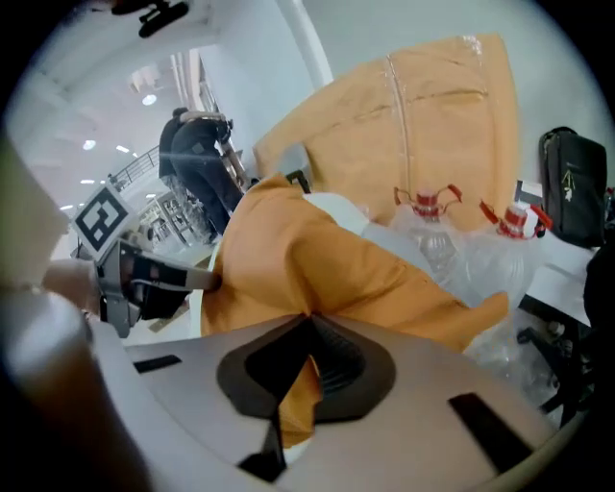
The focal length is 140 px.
> How far from the camera would you say the bottles at x=432, y=227 is (cm)? Round it.
32 cm
> Nearer to camera: the point at x=387, y=124, or the point at x=295, y=180?
the point at x=387, y=124
> The point at x=270, y=145 further away than the point at x=426, y=154? True or false?
true
> Find out if the point at x=433, y=185 is farther than 87 cm from the camera
True or false?
false
